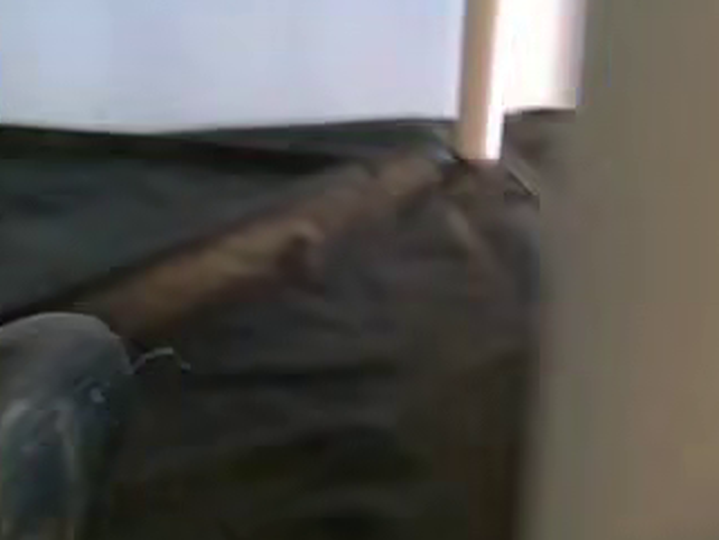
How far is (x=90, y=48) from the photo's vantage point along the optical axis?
22.93 inches

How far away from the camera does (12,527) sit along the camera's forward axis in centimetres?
6.7

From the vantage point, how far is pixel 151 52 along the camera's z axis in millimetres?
586

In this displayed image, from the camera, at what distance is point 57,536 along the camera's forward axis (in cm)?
7.2

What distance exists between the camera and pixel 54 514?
0.235 ft
